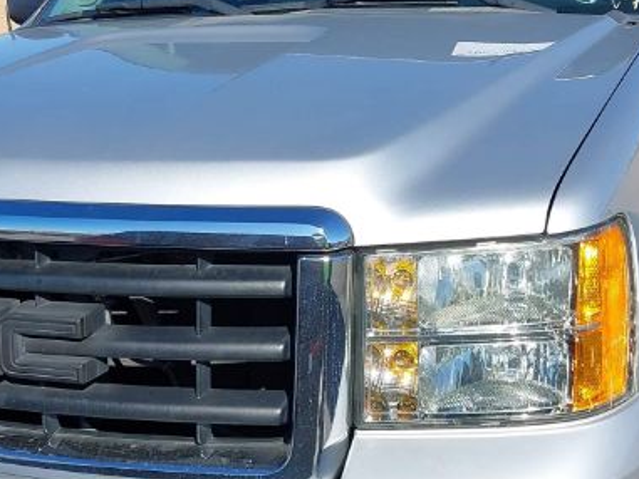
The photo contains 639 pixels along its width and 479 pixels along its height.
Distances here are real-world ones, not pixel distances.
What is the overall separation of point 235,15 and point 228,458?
147 cm

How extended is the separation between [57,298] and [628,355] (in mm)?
866

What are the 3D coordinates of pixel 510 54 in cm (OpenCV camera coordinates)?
(37, -36, 218)

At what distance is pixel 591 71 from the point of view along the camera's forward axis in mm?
2074

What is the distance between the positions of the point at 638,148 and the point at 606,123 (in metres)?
0.06

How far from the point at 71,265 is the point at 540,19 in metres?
1.38

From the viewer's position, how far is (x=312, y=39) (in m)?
2.38

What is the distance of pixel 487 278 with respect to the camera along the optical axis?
5.22ft

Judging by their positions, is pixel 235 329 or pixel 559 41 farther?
pixel 559 41

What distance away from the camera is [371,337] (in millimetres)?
1601

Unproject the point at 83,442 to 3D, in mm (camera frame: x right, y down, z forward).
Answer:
(-378, 326, 1726)

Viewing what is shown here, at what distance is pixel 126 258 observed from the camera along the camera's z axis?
1675 millimetres

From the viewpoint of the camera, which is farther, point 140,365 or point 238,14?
point 238,14

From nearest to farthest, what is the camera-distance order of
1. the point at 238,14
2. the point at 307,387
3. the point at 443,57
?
the point at 307,387
the point at 443,57
the point at 238,14

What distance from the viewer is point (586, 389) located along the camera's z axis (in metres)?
1.61

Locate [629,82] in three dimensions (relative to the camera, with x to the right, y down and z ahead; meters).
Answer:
(0.56, -0.29, 2.03)

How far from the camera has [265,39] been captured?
2.42 metres

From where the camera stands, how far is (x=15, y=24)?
3768mm

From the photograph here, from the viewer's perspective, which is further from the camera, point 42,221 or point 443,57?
point 443,57

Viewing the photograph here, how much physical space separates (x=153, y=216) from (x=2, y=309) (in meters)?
0.32

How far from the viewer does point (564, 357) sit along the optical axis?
1598 mm

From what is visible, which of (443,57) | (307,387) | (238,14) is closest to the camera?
(307,387)

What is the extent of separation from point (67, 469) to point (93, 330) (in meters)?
0.23
